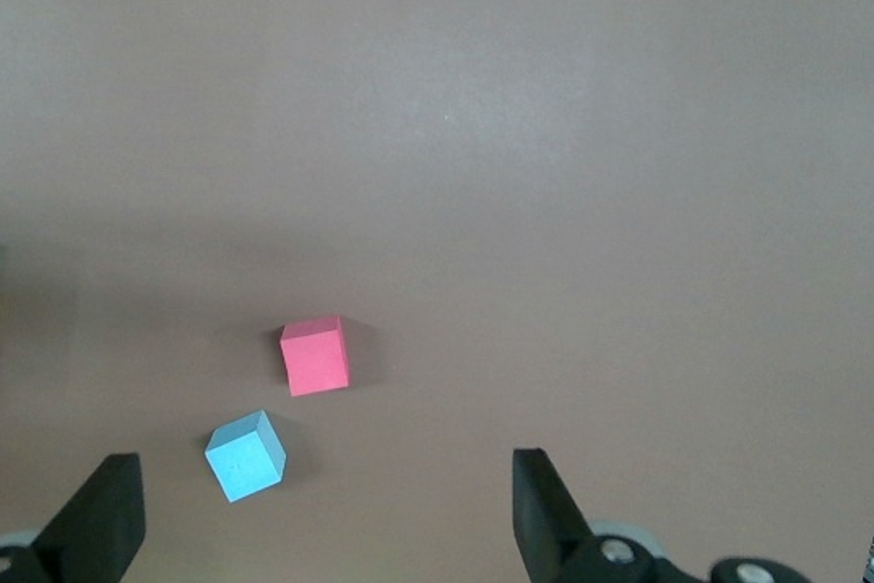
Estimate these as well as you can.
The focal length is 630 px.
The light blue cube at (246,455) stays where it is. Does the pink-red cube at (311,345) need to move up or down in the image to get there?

down

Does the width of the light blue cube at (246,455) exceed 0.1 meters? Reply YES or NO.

NO

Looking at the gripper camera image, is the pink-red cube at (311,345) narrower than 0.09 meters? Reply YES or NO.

YES

